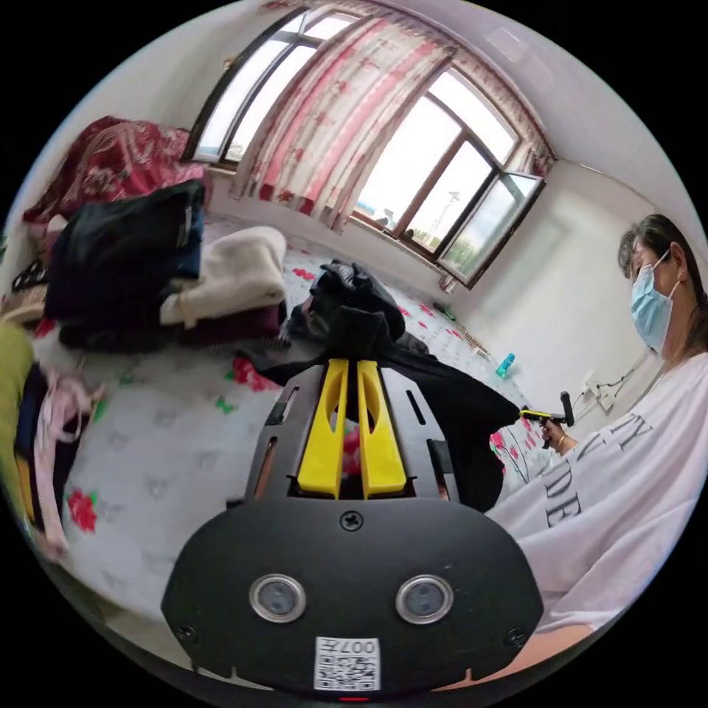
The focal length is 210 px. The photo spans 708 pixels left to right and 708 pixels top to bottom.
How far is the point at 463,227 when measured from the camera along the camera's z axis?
1865 mm

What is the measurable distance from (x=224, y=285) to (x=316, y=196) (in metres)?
1.408

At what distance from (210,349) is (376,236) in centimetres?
165.4

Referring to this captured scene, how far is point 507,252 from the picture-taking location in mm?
1714

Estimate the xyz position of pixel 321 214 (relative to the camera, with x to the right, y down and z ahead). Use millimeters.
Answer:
(-266, -1131, 1375)

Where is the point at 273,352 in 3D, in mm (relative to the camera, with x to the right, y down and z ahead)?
(-238, -20, 580)

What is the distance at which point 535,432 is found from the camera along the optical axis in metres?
1.215

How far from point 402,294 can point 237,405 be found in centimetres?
177.1

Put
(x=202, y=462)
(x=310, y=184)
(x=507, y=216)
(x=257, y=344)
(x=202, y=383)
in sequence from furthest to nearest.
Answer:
1. (x=507, y=216)
2. (x=310, y=184)
3. (x=257, y=344)
4. (x=202, y=383)
5. (x=202, y=462)

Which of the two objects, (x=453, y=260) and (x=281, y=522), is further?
(x=453, y=260)

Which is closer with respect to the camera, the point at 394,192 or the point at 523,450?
the point at 523,450

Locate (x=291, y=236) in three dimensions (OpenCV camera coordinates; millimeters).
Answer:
(-513, -991, 1457)

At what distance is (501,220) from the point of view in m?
1.600

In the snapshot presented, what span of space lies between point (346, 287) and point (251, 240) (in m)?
0.279

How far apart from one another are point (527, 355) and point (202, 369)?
2309mm

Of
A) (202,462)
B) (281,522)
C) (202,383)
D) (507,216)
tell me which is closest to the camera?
(281,522)

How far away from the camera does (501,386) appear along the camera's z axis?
60.89 inches

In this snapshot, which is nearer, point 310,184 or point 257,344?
point 257,344

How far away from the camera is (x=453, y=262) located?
201.9 centimetres

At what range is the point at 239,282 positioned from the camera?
38.3 cm

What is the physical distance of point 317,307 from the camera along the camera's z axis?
1.783ft

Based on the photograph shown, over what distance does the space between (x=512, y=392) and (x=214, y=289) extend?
6.982 ft

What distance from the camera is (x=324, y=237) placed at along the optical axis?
154.2cm
